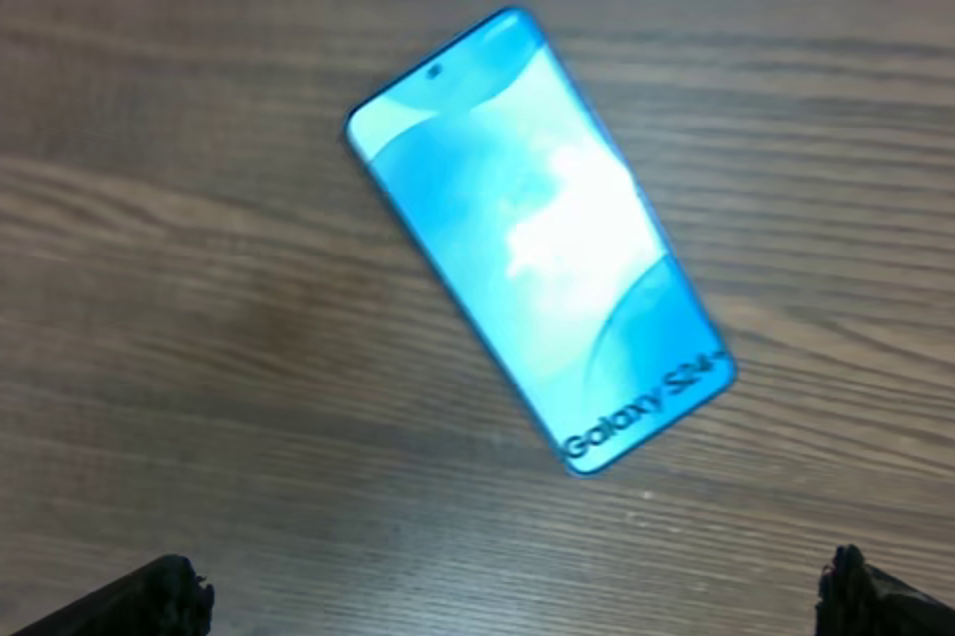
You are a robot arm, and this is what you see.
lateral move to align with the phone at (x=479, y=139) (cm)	left by 1.3
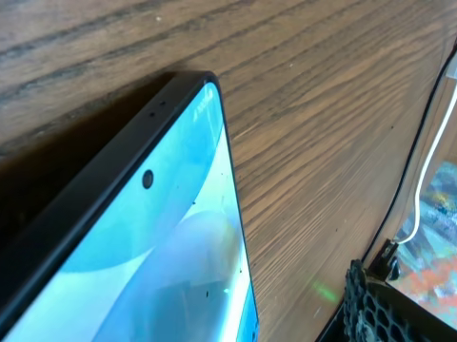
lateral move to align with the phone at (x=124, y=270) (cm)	left by 2.4
